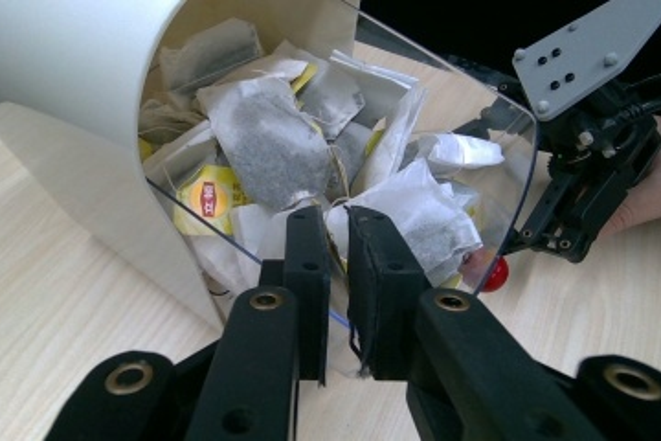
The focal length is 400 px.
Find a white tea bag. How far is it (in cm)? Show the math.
Location: (276, 147)
Edge pixels: (242, 81), (301, 200)
Apparent span = sqrt((301 - 242)**2 + (200 - 81)**2) = 133 px
Physical span ~ 5.5 cm
Depth = focal length * physical span / apparent span = 400 * 5.5 / 133 = 16.5 cm
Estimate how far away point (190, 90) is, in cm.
19.9
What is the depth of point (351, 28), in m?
0.19
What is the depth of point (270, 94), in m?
0.17
